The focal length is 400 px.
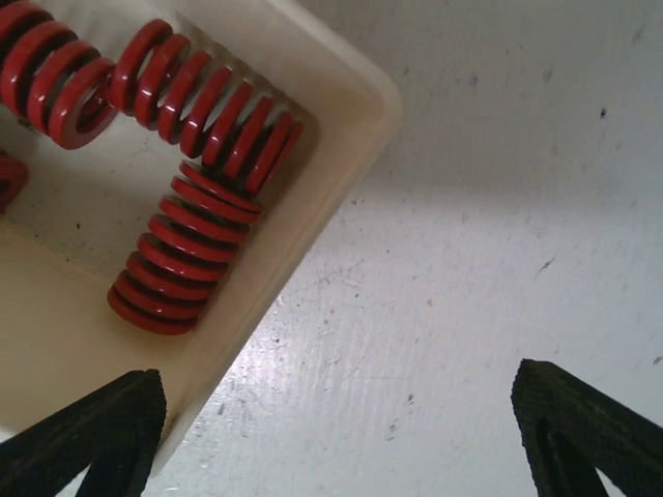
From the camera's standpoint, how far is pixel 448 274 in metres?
0.171

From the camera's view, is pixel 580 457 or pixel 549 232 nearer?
pixel 580 457

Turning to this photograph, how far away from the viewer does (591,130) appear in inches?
6.51

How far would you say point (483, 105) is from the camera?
0.156m

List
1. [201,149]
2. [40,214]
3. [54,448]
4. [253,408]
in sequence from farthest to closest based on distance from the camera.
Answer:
1. [253,408]
2. [40,214]
3. [201,149]
4. [54,448]

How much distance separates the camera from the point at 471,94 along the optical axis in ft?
0.506

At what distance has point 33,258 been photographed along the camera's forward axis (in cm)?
14.1

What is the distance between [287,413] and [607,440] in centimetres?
13.4

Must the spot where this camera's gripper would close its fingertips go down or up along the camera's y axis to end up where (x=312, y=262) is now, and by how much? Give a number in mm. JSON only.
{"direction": "up", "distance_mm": 27}

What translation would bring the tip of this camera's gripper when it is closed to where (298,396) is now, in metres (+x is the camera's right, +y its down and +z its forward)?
(-0.014, 0.031, 0.077)

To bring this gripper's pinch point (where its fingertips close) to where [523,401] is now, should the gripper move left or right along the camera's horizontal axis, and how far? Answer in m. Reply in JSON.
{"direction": "right", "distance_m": 0.044}

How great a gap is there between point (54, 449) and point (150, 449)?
3.2 centimetres

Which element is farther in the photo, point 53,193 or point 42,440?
point 53,193

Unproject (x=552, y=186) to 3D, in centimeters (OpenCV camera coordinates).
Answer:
(9.5, -2.5, 16.9)

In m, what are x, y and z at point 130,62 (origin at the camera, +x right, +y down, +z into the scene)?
(-0.054, -0.050, 0.108)

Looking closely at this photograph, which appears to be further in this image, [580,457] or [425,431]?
[425,431]

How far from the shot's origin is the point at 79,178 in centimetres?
13.9

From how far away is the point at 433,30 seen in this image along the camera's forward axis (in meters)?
0.146

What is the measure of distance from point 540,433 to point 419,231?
0.304ft

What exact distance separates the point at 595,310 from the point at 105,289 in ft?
0.694

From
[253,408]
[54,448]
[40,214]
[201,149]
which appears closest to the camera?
[54,448]

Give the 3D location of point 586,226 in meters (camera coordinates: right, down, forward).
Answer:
(0.114, -0.009, 0.176)

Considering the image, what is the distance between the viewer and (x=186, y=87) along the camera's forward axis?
111 millimetres

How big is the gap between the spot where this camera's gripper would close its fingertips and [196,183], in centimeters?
7.0

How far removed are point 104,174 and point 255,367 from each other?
0.306 feet

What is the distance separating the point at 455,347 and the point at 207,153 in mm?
133

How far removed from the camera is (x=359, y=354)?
0.568 feet
